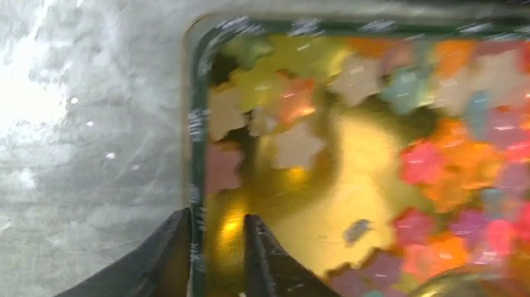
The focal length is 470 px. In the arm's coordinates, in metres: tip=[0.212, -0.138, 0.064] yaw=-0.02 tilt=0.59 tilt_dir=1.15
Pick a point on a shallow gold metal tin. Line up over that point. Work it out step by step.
Shallow gold metal tin: pixel (310, 122)
Where the gripper would land: (190, 167)
Offset right in the picture ≈ 0.049 m
Offset up in the picture ≈ 0.020 m
Picture right, in the arm's axes = (cos(yaw), sin(yaw)) = (cos(-0.02), sin(-0.02)) = (1.000, -0.020)
Picture up, in the arm's axes = (-sin(yaw), cos(yaw)) = (0.020, 1.000)
Move = offset right × picture right + offset up × picture up = 0.049 × (1.000, -0.020) + 0.020 × (0.020, 1.000) = (0.049, 0.019) m
Target = tip + move = (0.212, -0.138) + (0.049, 0.019) = (0.261, -0.119) m
Distance to move = √(0.049² + 0.019²) = 0.053 m
Lined up already (within 0.02 m)? 0.053 ≥ 0.02, so no
